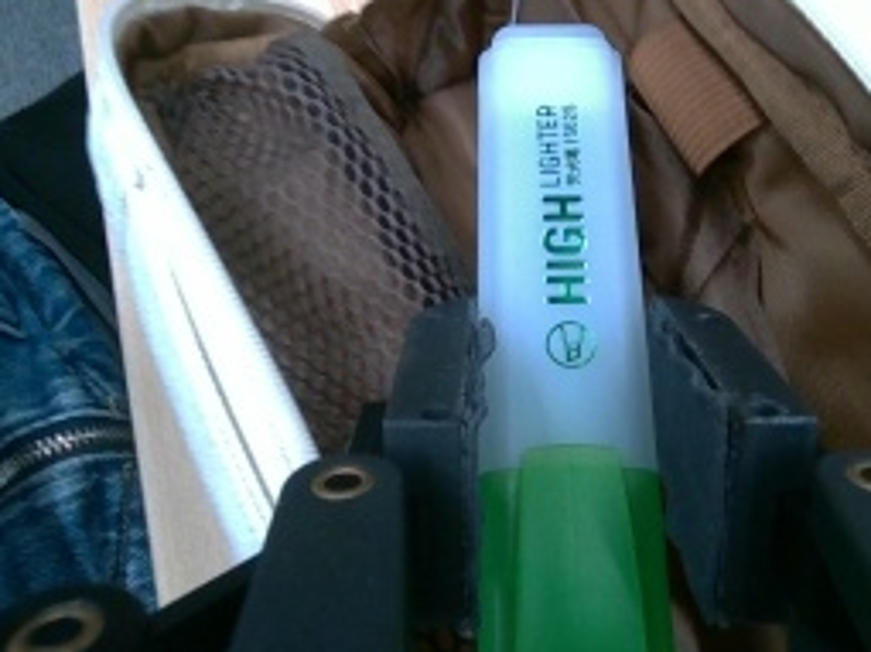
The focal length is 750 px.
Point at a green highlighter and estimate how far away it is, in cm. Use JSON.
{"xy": [575, 633], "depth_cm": 7.1}
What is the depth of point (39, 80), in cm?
106.6
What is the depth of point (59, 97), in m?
0.324
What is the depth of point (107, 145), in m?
0.128
